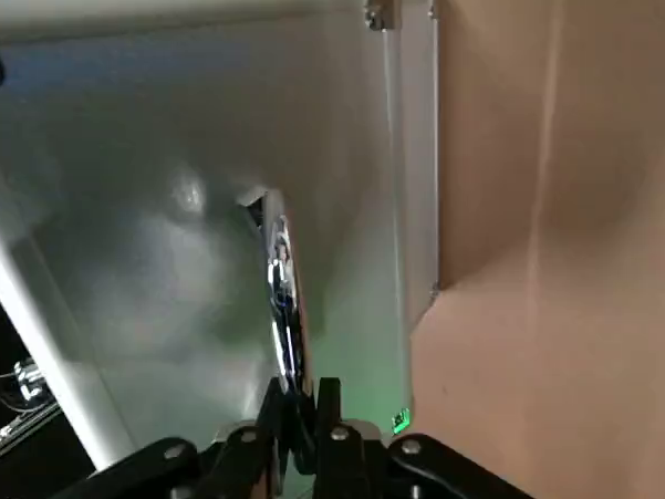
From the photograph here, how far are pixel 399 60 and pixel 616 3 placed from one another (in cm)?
11.8

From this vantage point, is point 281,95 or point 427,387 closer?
point 281,95

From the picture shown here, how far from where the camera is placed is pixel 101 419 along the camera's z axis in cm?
14.7

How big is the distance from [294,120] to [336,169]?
0.039 meters

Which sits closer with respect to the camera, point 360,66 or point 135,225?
point 135,225

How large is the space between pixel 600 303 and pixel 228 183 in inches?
11.07

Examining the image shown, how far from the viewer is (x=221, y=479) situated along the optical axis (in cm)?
8.5

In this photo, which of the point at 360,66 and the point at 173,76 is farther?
the point at 360,66

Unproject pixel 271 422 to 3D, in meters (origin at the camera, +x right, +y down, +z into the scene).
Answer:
(-0.017, 0.048, 0.119)

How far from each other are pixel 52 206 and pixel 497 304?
0.326m

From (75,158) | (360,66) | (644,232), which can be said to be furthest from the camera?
(644,232)

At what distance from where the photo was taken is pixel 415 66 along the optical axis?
0.865 feet

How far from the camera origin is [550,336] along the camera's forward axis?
34.4cm

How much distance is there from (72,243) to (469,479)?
127 millimetres

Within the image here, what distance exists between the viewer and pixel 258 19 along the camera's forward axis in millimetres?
164

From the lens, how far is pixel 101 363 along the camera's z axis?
144 millimetres

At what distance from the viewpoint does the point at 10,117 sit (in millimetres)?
113

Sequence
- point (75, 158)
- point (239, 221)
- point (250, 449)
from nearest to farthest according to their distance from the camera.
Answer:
point (250, 449)
point (75, 158)
point (239, 221)

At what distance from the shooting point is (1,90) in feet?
0.363

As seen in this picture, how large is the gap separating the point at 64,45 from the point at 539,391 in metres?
0.405

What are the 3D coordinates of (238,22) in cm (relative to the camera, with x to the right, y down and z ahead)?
(-3.5, -8.5, 15.8)

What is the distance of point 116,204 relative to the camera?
5.45 inches

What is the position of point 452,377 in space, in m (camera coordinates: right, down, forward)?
(0.119, 0.128, 0.428)
